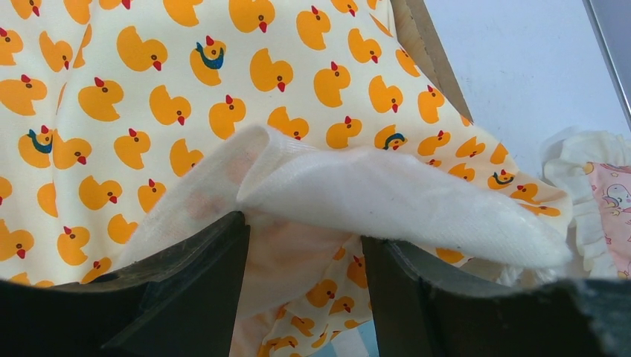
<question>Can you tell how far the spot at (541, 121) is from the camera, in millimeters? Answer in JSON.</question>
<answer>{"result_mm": 400}</answer>
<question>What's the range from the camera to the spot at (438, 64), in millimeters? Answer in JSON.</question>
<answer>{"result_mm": 191}</answer>
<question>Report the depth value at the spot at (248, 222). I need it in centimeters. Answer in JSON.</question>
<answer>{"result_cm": 13.9}</answer>
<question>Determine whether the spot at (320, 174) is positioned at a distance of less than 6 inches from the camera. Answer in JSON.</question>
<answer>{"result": true}</answer>
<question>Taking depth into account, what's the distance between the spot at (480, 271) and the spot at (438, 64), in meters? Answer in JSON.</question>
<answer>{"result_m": 0.126}</answer>
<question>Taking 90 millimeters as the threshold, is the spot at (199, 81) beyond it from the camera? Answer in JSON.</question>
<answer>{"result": true}</answer>
